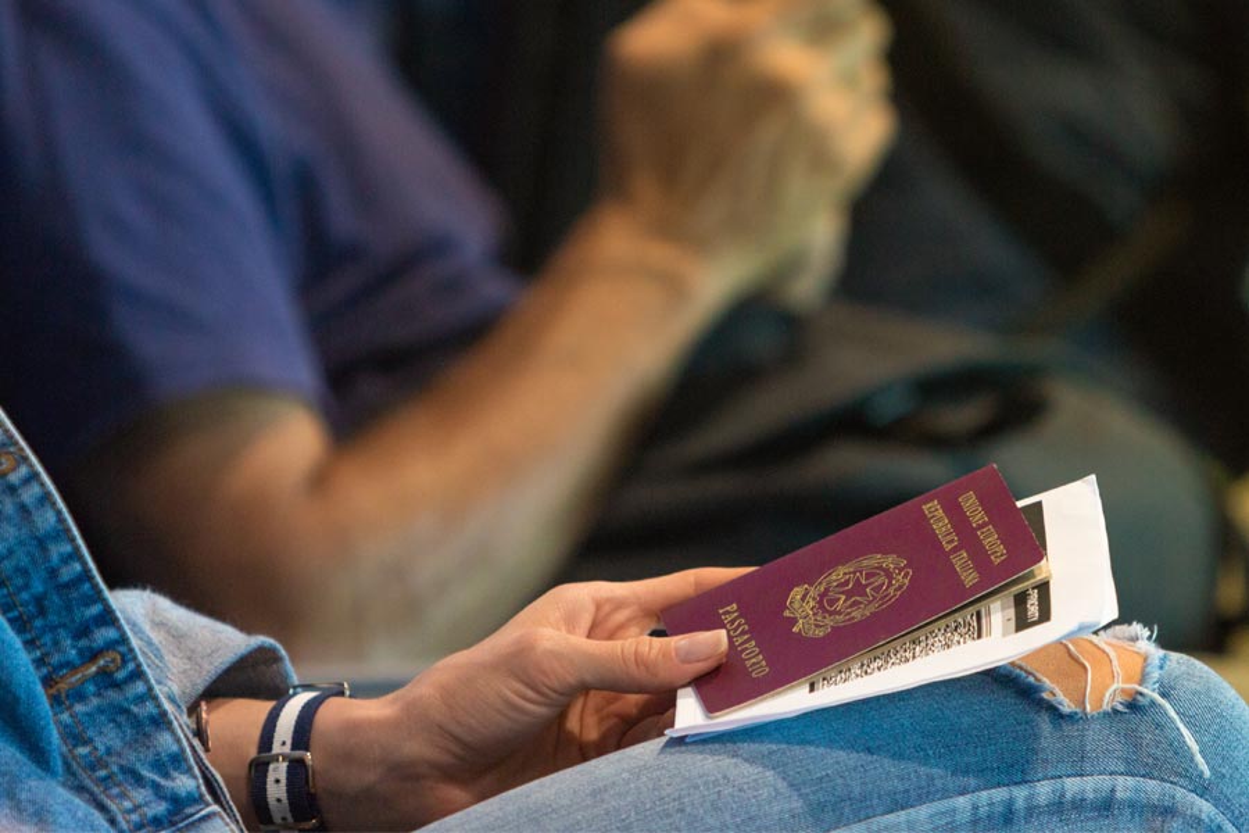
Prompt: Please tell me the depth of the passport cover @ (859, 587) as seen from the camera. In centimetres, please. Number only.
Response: 71.6

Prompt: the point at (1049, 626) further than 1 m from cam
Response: No

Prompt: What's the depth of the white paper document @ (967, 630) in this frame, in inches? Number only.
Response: 27.4

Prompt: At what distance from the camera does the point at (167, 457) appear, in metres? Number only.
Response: 1.071

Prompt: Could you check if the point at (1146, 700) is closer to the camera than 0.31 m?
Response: No

